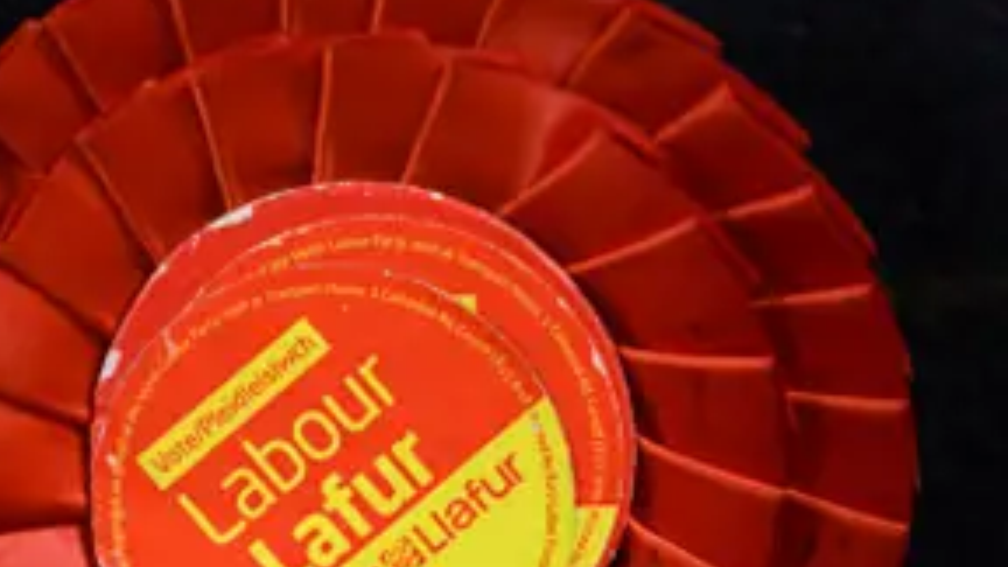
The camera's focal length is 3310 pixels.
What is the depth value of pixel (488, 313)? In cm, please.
The depth is 32.2 centimeters.
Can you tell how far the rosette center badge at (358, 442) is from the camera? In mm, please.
322 millimeters from the camera.
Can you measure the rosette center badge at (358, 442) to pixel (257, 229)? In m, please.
Best guess: 0.023 meters.
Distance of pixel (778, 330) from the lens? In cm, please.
Its depth is about 33.0 centimeters.
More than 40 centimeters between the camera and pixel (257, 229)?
no
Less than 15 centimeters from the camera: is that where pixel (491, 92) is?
no
